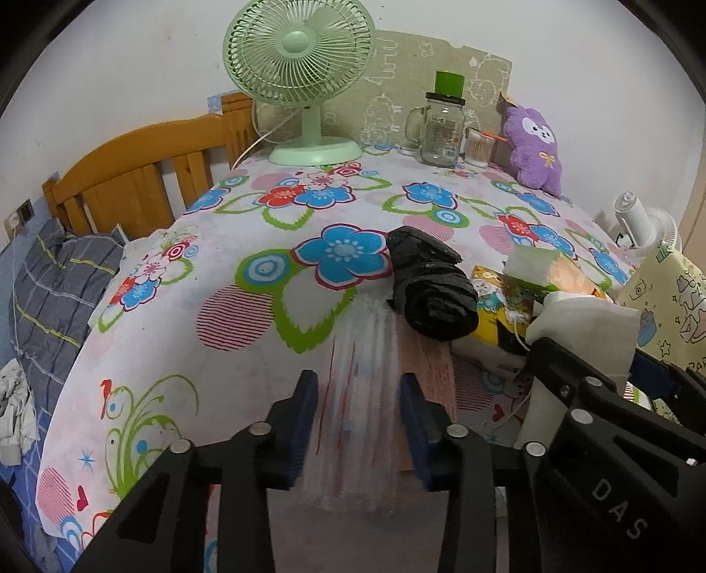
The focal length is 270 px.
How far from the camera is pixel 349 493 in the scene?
0.302 ft

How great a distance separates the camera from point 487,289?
0.16 meters

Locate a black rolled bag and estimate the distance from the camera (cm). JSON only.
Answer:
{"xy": [430, 287], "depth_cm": 12.9}

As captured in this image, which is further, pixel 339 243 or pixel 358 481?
pixel 339 243

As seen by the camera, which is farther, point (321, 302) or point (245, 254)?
point (245, 254)

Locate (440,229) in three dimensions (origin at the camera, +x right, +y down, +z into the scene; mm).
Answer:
(86, -81, 261)

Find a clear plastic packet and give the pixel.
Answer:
(362, 396)

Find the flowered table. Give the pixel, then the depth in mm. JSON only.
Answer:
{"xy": [247, 246], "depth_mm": 228}

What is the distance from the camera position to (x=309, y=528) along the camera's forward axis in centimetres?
8.9

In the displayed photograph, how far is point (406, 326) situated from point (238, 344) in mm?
103

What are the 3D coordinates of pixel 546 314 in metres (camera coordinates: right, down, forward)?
(0.092, 0.003, 0.108)

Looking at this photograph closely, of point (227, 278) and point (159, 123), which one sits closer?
point (227, 278)

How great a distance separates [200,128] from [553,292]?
68.5cm

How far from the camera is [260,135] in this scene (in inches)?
19.57

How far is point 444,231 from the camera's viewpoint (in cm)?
26.0

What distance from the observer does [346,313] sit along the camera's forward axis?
167 millimetres

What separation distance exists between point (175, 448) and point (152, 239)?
1.707ft

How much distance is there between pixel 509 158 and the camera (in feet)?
1.51

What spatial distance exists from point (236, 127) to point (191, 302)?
484 millimetres

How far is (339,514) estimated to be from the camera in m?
0.10

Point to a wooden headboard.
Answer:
(132,176)
